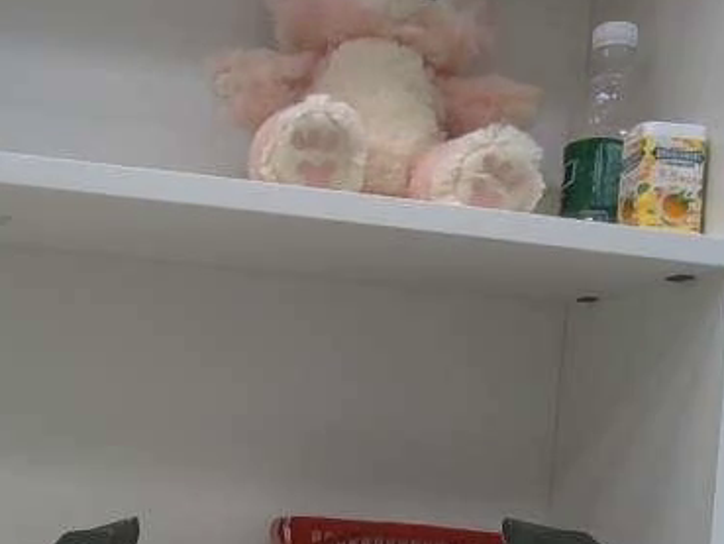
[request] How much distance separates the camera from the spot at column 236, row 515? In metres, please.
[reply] Close to 0.648 m.
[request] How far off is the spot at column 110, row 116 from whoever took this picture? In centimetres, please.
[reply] 67.8 cm or so.
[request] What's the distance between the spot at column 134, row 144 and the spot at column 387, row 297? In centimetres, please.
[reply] About 26.2 cm.
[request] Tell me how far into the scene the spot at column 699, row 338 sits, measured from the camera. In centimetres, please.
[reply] Roughly 51.4 cm.
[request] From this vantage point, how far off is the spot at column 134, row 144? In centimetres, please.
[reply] Roughly 67.8 cm from the viewpoint.
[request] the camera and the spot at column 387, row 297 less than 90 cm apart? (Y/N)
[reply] Y
